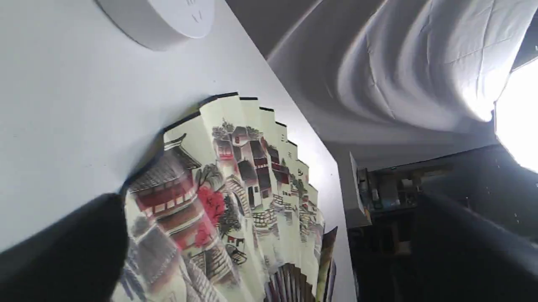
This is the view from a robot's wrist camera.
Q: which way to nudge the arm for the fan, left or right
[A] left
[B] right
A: A
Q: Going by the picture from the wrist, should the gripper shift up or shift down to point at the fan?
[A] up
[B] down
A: B
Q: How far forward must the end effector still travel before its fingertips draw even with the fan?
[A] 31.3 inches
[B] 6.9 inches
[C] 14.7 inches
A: B
